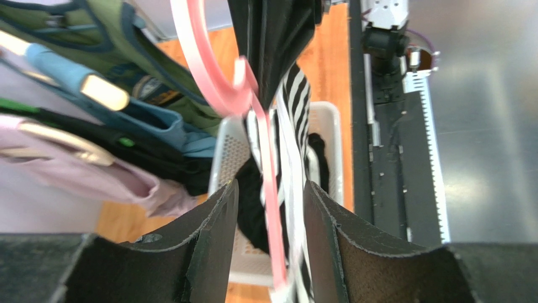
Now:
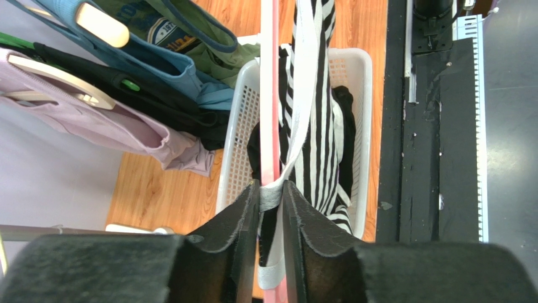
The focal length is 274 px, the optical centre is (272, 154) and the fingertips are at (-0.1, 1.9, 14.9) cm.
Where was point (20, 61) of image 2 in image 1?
[32, 128]
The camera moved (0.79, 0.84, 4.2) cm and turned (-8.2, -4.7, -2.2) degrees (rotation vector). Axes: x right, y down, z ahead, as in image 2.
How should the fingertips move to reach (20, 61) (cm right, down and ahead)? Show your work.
In image 1: (32, 128)
Lens distortion: small
With the camera's turn undone = (32, 128) rotated by (8.2, 4.7, 2.2) degrees = (66, 82)
Disparity in x = 66 − 20 = 46 px
Pixels from centre = 66 − 272 = -206 px
Depth = (focal length × move right − pixels from centre × move ahead) ÷ disparity = (274 × 0.79 − (-206) × 4.2) ÷ 46 = (216.46 − (-865.2)) ÷ 46 = 1081.66 ÷ 46 = 23.5 cm
Right of the camera ≈ -22.0 cm
Down from the camera ≈ -8.1 cm
Offset = (right, down, depth) − fingertips = (-22.0, -8.1, 23.5) − (-0.1, 1.9, 14.9) = (-21.9, -10.0, 8.6) cm
Between the fingers? no
